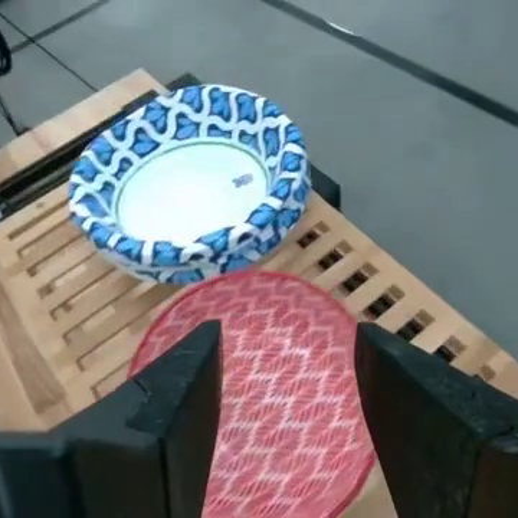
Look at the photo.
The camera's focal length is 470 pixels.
**Should the end effector go left or right so it's aligned with the blue bowl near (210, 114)?
A. left B. right**
A

**how far in front of the tool tip is the blue bowl, along the approach
A. 329 mm B. 176 mm C. 612 mm D. 1140 mm**
A

